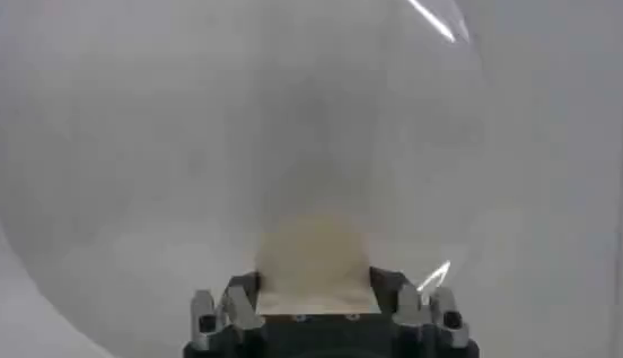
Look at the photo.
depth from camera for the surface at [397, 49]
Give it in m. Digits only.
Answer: 0.260
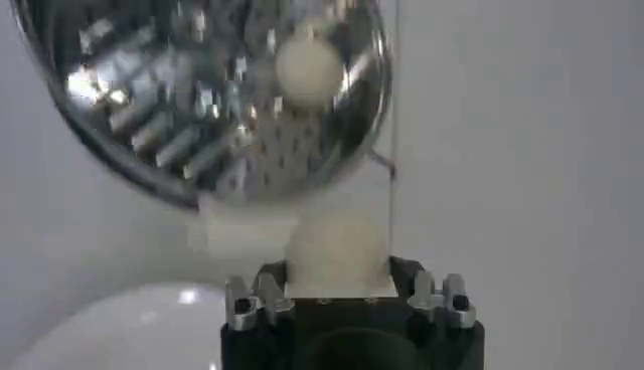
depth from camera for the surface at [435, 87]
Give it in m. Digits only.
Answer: 0.676
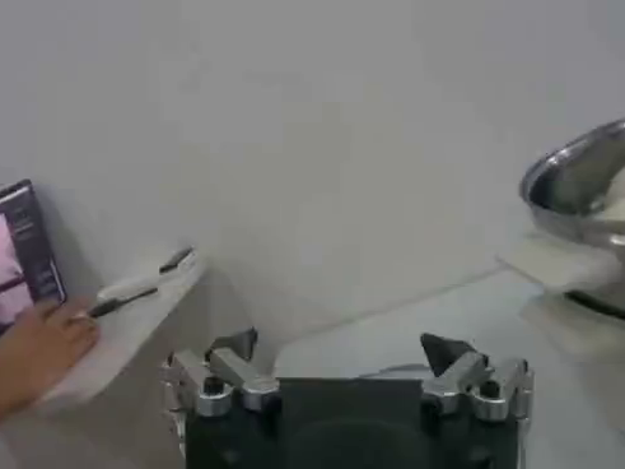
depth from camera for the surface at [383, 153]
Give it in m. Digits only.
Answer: 0.663
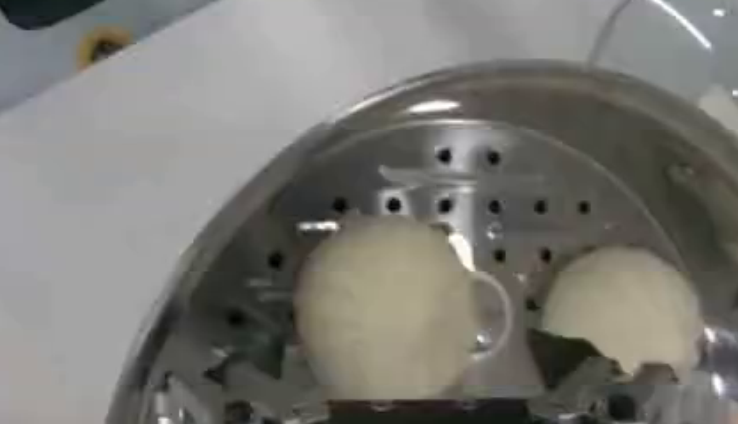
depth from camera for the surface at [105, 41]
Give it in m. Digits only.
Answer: 0.838
